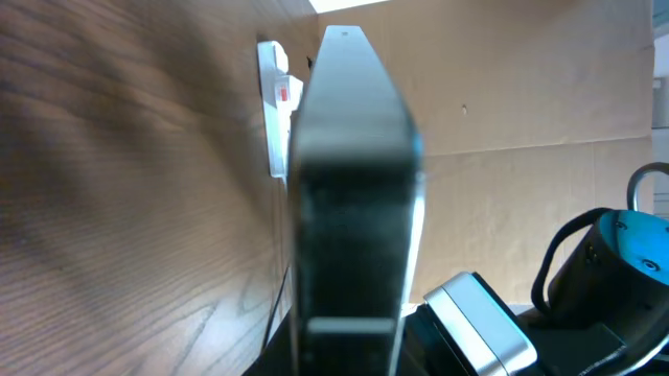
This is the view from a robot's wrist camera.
<question>Point [569, 66] — depth? Reply in plain English.</question>
<answer>The z-distance from the camera to point [569, 66] is 0.80 m.</answer>
<question>whats closer to the camera point [282, 335] or point [229, 351]
Reply in plain English.</question>
<answer>Between point [282, 335] and point [229, 351], the one that comes first in depth is point [282, 335].</answer>
<question>Need the closer of point [575, 106] and point [95, 55] to the camera. Reply in plain English.</question>
<answer>Looking at point [575, 106] and point [95, 55], what sits nearer the lens is point [95, 55].</answer>
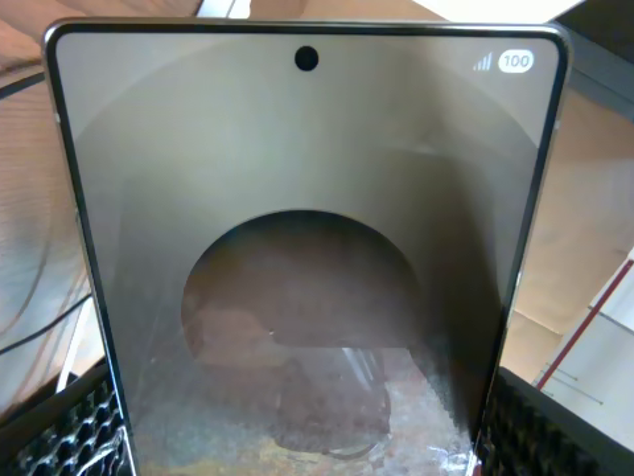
<question>Point [492, 319] — depth? Reply in plain English.</question>
<answer>The z-distance from the camera to point [492, 319] is 0.09 m.</answer>
<question>whats closer to the camera point [585, 20] or point [202, 106]
Reply in plain English.</question>
<answer>Between point [585, 20] and point [202, 106], the one that comes first in depth is point [202, 106].</answer>
<question>Need the closer of point [225, 101] and point [626, 250] to the camera. Reply in plain English.</question>
<answer>Looking at point [225, 101] and point [626, 250], what sits nearer the lens is point [225, 101].</answer>
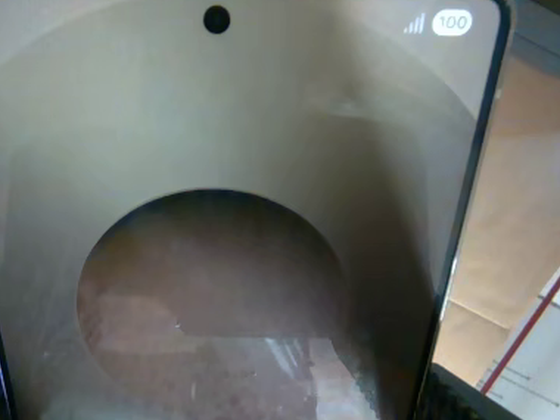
<question>Point [230, 295] — depth? Reply in plain English.</question>
<answer>The z-distance from the camera to point [230, 295] is 0.08 m.</answer>
<question>whats closer to the camera point [266, 87] or point [490, 179]
Reply in plain English.</question>
<answer>Between point [266, 87] and point [490, 179], the one that comes first in depth is point [266, 87].</answer>
